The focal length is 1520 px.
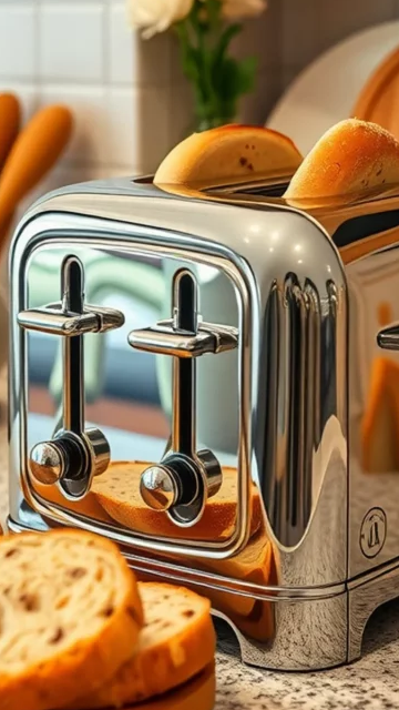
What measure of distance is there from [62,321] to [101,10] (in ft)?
2.19

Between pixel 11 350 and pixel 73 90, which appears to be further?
pixel 73 90

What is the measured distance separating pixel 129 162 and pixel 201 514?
0.70 m

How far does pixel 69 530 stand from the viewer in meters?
0.90

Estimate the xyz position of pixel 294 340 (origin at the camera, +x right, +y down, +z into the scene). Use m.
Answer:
(0.06, -0.01, 0.89)

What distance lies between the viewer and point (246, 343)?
35.3 inches

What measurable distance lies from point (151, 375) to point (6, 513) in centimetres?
30

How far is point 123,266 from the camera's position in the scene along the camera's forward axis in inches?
37.8

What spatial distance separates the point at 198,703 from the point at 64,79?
0.91 metres

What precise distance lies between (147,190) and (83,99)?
0.64 metres

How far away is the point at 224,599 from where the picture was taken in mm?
944

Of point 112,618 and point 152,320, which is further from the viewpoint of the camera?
point 152,320

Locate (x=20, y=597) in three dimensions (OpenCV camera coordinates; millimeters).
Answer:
(-98, 133, 847)

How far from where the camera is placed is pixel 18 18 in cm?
163

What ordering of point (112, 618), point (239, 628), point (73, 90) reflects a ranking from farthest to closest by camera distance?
point (73, 90) > point (239, 628) > point (112, 618)

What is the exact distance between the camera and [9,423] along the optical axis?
106 cm

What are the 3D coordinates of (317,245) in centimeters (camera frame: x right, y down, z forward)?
(7, -6, 89)

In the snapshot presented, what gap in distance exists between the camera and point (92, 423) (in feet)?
3.31

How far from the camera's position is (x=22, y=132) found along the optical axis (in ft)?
5.33

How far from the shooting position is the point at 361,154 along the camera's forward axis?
0.98 meters

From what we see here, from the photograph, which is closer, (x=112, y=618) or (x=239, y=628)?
(x=112, y=618)

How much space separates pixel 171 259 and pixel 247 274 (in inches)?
2.4

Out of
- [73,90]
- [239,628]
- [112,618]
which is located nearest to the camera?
[112,618]
